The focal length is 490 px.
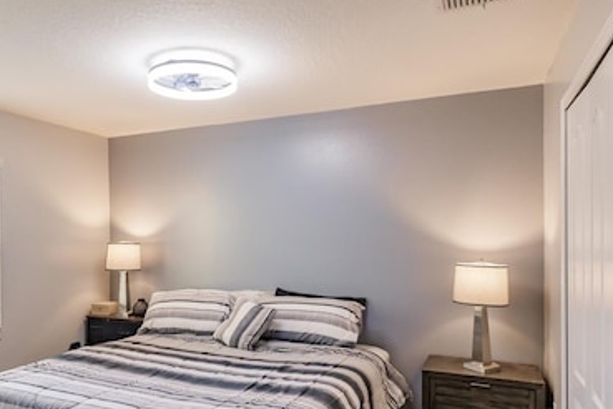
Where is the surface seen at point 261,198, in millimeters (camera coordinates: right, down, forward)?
(-397, -42, 4090)

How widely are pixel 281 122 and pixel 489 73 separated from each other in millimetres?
1567

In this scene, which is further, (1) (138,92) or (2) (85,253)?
(2) (85,253)

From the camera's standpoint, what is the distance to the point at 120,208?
4.59m

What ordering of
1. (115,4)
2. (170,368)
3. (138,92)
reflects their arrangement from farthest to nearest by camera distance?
(138,92), (170,368), (115,4)

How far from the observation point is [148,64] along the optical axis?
2.72 m

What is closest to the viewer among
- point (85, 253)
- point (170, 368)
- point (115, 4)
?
point (115, 4)

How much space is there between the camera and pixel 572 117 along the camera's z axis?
2.37 metres

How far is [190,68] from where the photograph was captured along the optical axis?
8.52ft

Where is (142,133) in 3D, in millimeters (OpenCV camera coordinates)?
(-1586, -673, 4524)

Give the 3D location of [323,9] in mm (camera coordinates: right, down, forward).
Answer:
(55, -845, 2222)

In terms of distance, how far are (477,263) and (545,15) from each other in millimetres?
1496

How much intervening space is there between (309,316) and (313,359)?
51cm

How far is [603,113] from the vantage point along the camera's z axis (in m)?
1.79

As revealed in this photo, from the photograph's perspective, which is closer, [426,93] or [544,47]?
[544,47]

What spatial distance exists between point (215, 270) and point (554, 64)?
9.28 ft

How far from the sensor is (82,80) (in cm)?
296

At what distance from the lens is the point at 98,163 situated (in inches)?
178

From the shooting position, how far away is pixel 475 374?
306cm

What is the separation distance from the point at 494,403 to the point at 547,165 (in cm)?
147

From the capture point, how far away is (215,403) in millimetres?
2185

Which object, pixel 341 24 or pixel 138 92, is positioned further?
pixel 138 92

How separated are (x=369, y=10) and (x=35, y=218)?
3.06 metres
